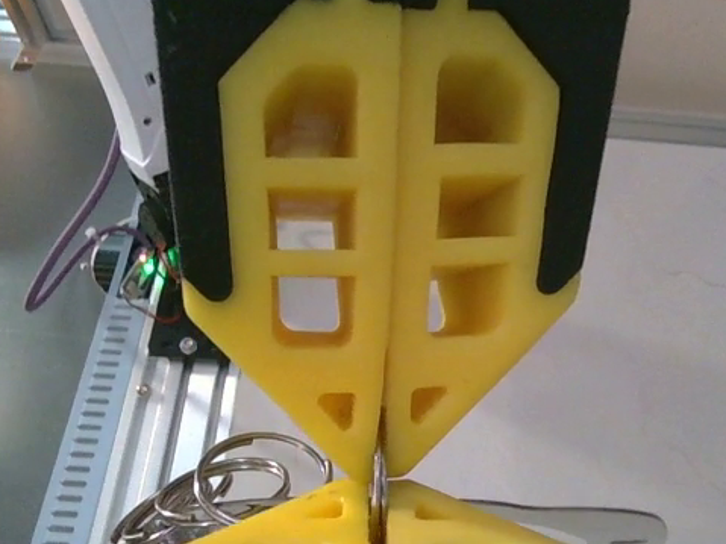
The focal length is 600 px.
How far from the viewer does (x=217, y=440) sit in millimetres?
467

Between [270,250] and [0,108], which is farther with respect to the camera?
[0,108]

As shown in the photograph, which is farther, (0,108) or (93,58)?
(0,108)

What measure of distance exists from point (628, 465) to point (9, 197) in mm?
616

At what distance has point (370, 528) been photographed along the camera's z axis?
3.06 inches

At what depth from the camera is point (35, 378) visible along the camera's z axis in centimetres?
48.7

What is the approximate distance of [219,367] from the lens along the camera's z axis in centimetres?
50.1

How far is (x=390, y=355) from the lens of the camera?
0.08m

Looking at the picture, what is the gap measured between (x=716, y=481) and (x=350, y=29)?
21.12 inches

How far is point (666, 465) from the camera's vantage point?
1.562ft

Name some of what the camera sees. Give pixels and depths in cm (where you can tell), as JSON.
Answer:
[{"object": "split rings", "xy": [215, 485]}, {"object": "keyring", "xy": [378, 478]}, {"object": "key", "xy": [378, 515], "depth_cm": 8.1}]

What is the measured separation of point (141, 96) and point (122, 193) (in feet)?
0.81

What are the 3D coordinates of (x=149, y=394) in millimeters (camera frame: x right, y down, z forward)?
(-174, 101, 484)

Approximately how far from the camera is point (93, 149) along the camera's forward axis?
62.4 centimetres

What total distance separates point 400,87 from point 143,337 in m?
0.49

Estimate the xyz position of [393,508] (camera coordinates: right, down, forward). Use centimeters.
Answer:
(0.4, 3.2, 7.9)

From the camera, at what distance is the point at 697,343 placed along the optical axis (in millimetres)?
541

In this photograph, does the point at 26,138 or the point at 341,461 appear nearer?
the point at 341,461
